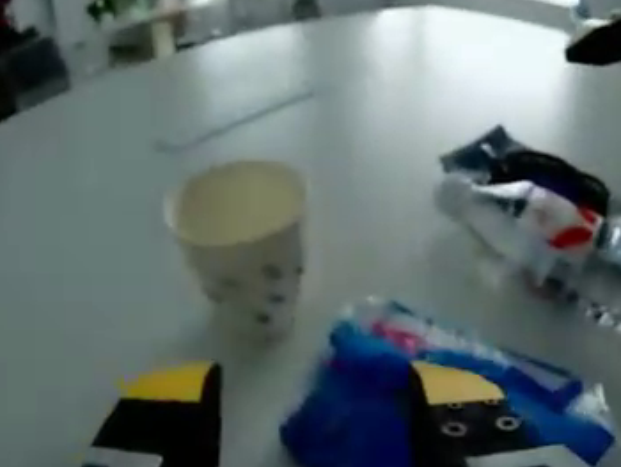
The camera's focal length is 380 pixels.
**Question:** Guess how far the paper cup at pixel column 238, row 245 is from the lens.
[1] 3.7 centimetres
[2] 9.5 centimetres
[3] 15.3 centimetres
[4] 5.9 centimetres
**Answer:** [3]

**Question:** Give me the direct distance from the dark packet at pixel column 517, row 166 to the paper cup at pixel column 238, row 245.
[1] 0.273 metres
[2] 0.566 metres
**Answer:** [1]

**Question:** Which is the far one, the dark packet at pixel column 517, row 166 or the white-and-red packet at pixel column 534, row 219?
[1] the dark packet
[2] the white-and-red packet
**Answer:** [1]

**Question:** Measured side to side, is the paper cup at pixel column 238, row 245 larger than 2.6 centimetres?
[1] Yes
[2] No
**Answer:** [1]

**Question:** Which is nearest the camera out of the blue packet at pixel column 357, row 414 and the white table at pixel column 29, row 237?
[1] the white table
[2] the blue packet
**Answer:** [2]

